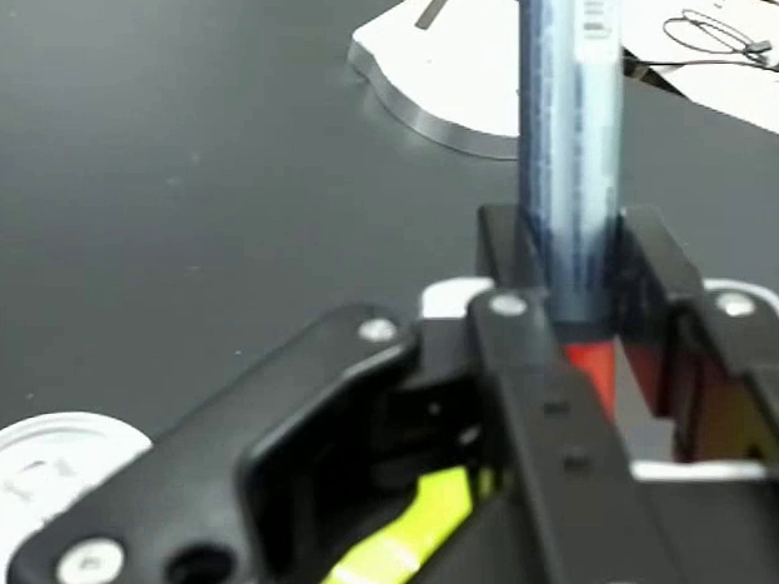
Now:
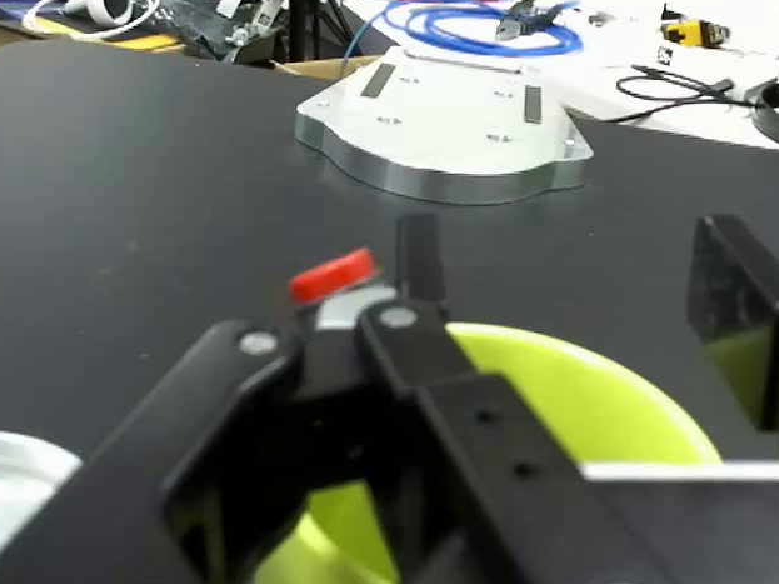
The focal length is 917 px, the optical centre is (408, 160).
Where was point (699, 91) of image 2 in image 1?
[737, 49]
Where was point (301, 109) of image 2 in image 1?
[356, 35]
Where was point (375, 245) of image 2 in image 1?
[399, 194]
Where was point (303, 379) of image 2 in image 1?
on the gripper
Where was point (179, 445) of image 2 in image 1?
on the gripper
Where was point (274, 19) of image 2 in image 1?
out of view
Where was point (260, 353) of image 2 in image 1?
on the gripper
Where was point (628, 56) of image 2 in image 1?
out of view
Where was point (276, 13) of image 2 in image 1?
out of view
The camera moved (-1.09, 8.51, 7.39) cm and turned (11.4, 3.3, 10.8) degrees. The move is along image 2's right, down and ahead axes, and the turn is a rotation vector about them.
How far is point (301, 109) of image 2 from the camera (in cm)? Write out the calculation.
In image 1: (356, 35)
Lens distortion: small
Corrected for the turn = (356, 35) rotated by (-11.4, -3.3, -10.8) degrees = (298, 234)
Disparity in y = 234 − 109 = 125 px
Pixels from centre = 234 − 160 = 74 px
Depth = (focal length × move down − pixels from centre × move ahead) / disparity = (917 × 8.51 − 74 × 7.39) / 125 = (7803.67 − 546.86) / 125 = 7256.81 / 125 = 58.1 cm
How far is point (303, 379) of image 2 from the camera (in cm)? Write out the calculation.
In image 1: it moves with the camera, so can't triangulate
Estimated depth ≈ 11.7 cm
